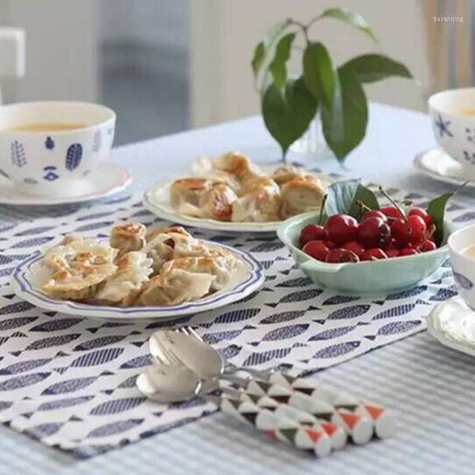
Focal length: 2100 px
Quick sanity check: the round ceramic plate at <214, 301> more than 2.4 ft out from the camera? Yes.
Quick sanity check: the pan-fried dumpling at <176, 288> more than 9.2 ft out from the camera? No.
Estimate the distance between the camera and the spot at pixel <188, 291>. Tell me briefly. Approximately 5.7 ft.
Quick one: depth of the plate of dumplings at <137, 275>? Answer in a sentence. The depth is 5.7 ft.
